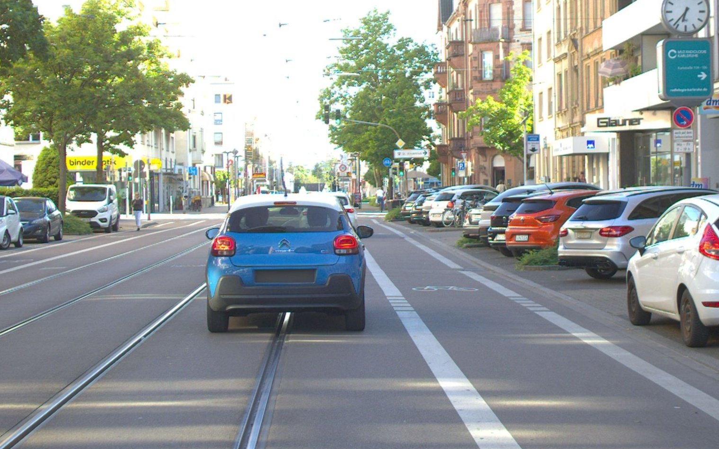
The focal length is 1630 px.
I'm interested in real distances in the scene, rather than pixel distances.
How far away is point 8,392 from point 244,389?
175cm

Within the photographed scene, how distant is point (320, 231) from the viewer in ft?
54.3

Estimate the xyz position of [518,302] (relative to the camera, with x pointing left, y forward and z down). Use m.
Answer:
(-2.05, 21.06, 1.00)

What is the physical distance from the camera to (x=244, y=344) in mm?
15602

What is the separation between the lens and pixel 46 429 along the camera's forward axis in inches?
408

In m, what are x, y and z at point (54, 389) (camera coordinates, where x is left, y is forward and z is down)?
(2.31, 12.31, 1.25)

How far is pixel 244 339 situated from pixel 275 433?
240 inches

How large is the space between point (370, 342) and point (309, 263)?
3.78 feet

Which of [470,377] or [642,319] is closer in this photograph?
[470,377]

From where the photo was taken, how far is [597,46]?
76.0 m

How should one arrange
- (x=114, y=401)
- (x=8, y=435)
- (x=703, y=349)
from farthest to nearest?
1. (x=703, y=349)
2. (x=114, y=401)
3. (x=8, y=435)

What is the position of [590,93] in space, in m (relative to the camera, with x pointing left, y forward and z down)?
(-11.19, 78.80, -6.33)

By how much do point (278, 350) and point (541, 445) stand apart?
5764 mm

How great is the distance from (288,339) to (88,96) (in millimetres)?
45956

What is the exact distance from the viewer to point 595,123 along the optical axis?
75.9m

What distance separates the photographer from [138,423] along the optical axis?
10456 millimetres

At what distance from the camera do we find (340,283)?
16.5 meters

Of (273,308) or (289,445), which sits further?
(273,308)

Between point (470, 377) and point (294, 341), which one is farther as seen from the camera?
point (294, 341)

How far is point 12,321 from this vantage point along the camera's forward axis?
61.2 feet

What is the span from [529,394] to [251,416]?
2.34 meters

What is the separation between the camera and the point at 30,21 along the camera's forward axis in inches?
1297

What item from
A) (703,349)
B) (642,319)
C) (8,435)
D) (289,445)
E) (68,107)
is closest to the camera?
(289,445)
